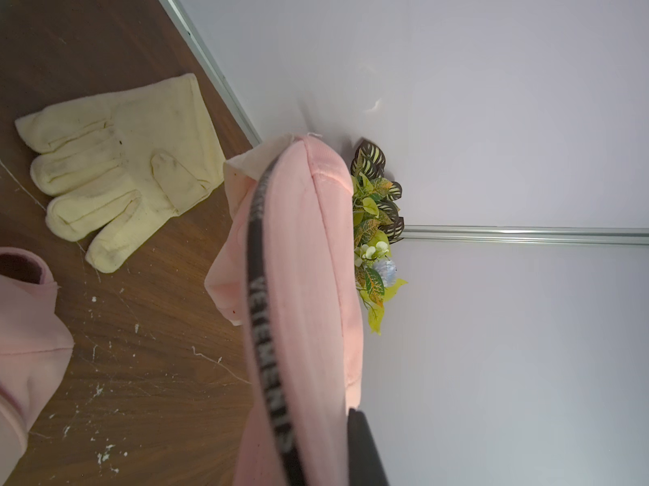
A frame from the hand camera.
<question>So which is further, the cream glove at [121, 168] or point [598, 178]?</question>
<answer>Point [598, 178].</answer>
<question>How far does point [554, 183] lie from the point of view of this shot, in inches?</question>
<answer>It's 19.6 inches away.</answer>
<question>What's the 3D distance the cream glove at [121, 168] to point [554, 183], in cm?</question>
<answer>66.3 centimetres</answer>
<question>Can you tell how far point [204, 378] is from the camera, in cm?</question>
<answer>I'd estimate 42.4 centimetres.</answer>
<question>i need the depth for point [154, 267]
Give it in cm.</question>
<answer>I'd estimate 34.6 centimetres.</answer>
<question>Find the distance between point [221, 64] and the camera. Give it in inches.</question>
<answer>Estimated at 17.2 inches.</answer>
